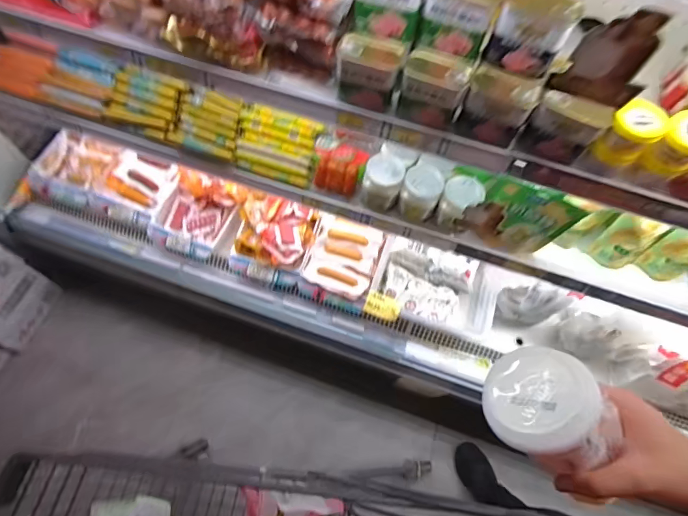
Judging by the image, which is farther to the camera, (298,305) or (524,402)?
(298,305)

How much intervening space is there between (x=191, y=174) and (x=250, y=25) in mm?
642

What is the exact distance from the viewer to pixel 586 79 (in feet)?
1.392

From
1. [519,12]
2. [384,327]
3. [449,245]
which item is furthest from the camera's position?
[384,327]

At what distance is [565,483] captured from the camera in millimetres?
321

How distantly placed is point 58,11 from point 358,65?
0.574 meters

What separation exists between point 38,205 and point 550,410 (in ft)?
4.663

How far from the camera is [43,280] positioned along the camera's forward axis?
51.08 inches

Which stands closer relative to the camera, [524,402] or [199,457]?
[524,402]

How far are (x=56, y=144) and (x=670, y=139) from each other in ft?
5.097

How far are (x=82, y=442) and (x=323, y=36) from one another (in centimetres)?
122.5

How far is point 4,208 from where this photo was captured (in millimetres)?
1136

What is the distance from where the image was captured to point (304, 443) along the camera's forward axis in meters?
1.287

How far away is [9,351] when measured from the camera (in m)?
1.235

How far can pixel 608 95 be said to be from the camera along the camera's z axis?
427 mm

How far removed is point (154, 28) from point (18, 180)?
89.7 cm

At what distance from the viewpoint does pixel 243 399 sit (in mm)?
1321

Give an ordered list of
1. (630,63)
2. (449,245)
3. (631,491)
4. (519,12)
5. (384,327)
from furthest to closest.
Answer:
(384,327), (449,245), (519,12), (630,63), (631,491)

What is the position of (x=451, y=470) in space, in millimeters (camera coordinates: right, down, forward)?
(355, 704, 1274)

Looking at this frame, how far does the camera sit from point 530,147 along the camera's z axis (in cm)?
60.6

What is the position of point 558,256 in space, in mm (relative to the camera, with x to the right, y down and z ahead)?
(542, -4, 973)

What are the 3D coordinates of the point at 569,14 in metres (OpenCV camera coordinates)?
(0.289, -0.312, 0.492)

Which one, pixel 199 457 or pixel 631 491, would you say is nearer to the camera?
pixel 631 491
